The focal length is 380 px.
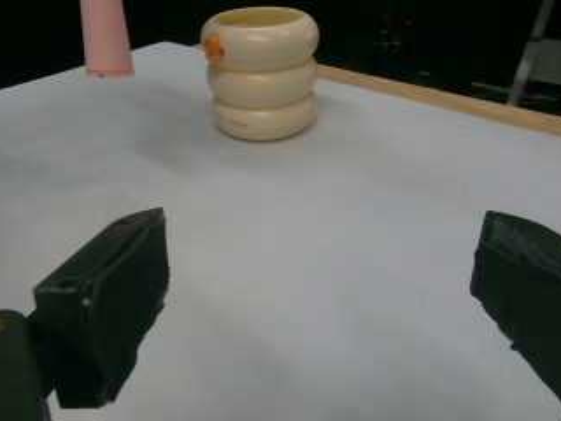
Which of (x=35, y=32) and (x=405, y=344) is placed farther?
(x=35, y=32)

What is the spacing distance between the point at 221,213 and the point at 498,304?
0.698 ft

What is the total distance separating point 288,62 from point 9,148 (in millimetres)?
280

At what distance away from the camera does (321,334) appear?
0.195 m

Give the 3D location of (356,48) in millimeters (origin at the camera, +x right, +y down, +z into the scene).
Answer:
(318, -676, 1582)

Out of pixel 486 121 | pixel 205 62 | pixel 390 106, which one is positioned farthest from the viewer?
pixel 205 62

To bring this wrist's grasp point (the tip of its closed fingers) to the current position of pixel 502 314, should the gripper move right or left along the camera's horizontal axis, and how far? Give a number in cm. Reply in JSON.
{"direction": "right", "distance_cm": 3.9}

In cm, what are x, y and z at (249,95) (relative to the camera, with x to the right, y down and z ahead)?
(-2.6, -9.7, 32.2)

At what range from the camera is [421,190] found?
0.288 metres

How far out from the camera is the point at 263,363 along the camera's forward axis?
0.604 ft

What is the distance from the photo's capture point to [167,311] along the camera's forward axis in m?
0.210

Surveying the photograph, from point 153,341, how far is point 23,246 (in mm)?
130

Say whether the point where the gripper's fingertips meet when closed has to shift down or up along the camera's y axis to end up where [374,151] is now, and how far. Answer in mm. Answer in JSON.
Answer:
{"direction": "up", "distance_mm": 58}

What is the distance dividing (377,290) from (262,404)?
8.9cm

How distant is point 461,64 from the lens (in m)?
1.590

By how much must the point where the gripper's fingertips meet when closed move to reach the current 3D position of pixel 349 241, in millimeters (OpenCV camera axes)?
(36, 14, 136)

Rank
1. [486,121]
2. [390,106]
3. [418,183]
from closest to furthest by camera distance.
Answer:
[418,183], [486,121], [390,106]

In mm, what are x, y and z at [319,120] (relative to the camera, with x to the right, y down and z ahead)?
(40, -92, 388)

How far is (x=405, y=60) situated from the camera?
189.9cm

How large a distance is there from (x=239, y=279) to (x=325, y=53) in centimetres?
163.9

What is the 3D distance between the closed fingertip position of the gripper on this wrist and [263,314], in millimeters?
108

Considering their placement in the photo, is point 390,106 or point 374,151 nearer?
point 374,151

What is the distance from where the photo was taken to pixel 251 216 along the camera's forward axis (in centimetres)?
27.1

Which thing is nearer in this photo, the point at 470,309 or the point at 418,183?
the point at 470,309

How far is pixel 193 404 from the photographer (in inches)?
6.70

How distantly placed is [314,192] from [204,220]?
0.085 metres

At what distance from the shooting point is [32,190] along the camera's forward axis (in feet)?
1.008
